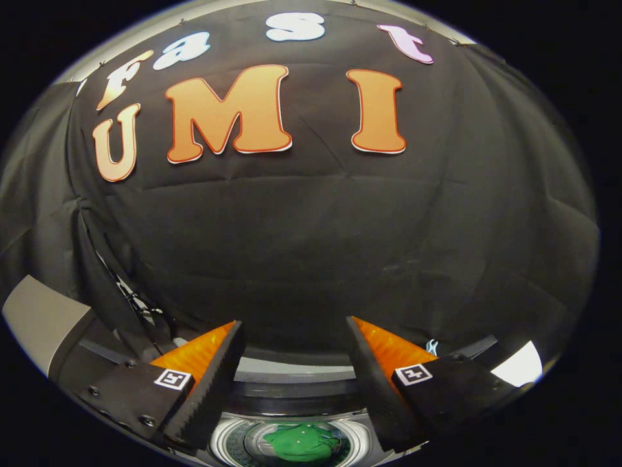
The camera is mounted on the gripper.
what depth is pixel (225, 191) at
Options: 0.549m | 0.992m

0.549m

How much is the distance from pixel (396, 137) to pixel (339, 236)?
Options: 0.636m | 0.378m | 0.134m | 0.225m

0.378m

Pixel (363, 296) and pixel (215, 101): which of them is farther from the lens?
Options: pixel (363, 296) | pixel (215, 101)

pixel (363, 296)

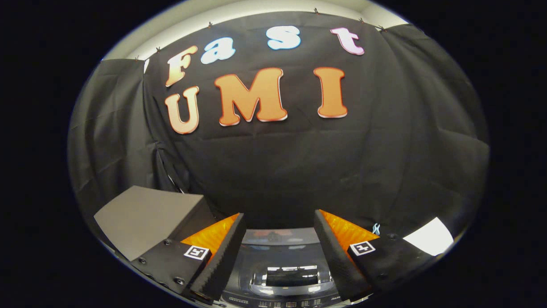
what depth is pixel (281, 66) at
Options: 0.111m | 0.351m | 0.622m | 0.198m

0.622m

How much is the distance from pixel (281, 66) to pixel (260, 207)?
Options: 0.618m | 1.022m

1.022m

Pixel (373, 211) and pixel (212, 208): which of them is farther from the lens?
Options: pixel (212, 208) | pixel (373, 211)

pixel (212, 208)

